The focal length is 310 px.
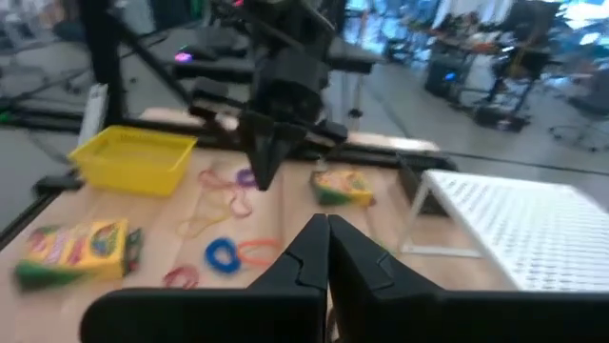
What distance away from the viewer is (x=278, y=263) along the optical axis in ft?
0.229

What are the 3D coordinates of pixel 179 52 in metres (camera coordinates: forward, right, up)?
(0.990, -0.395, 0.388)

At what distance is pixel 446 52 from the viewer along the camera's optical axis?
426.0 centimetres

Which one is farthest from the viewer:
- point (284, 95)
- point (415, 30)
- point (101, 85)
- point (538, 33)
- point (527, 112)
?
point (415, 30)

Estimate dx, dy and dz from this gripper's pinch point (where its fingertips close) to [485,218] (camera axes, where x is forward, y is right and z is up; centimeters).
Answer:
(21.7, 18.5, -3.0)

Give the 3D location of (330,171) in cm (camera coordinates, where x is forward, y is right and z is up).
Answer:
(64.0, 6.0, 0.5)

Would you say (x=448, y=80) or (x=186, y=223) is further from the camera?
(x=448, y=80)

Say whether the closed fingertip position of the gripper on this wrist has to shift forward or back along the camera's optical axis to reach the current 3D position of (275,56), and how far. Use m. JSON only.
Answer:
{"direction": "forward", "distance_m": 0.208}

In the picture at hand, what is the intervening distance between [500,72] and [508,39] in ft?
1.270

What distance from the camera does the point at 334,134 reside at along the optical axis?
37.3 cm

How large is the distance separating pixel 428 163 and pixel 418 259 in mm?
288

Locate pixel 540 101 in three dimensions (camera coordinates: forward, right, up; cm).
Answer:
(456.5, 357.4, 107.2)

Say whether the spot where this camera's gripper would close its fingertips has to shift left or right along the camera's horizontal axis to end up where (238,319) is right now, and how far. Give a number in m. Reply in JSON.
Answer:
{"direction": "left", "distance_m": 0.018}

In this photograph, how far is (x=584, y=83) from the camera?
12.662ft

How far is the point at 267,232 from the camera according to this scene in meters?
0.456

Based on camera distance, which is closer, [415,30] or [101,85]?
[101,85]

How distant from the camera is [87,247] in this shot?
1.137ft

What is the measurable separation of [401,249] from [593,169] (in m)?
3.885

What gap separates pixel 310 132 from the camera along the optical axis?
1.188 feet

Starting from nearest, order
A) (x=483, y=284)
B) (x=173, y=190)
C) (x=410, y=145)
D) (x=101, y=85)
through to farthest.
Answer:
(x=483, y=284) < (x=173, y=190) < (x=101, y=85) < (x=410, y=145)

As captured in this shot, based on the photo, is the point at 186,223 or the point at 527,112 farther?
the point at 527,112

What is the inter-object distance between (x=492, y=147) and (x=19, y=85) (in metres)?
4.503

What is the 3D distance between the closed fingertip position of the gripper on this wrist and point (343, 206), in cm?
43.7

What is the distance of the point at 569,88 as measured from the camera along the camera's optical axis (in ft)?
13.144

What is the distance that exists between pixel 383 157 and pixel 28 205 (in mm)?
634

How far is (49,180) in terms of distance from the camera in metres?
0.466

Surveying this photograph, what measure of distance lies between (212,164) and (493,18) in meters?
4.614
